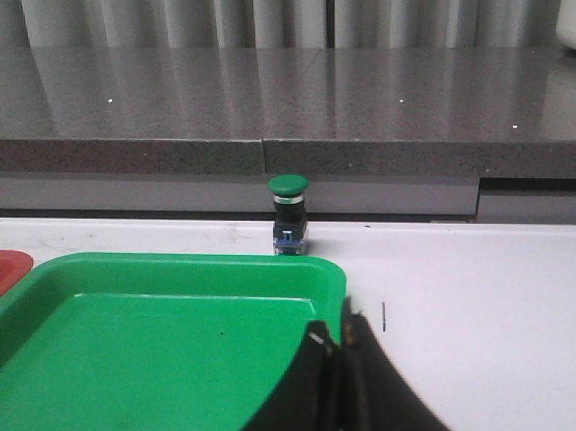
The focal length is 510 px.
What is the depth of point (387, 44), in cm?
107.3
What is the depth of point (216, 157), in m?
0.526
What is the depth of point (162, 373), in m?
0.354
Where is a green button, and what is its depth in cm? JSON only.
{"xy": [289, 184], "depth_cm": 46.4}
